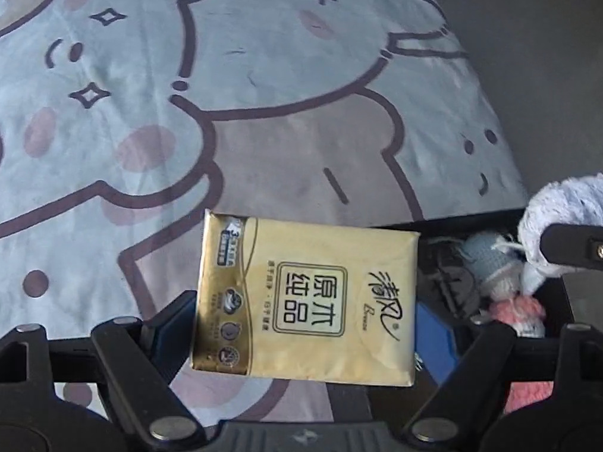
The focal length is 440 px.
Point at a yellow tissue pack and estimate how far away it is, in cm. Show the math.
Location: (293, 300)
Edge pixels: (198, 290), (413, 312)
Size in the image = sqrt((413 - 198)^2 + (312 - 290)^2) = 216 px
True size ≈ 6.7 cm
Distance = focal length * true size / size in the image = 440 * 6.7 / 216 = 13.6 cm
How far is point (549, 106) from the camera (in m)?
0.83
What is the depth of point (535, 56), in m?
0.91
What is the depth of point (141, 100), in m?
0.36
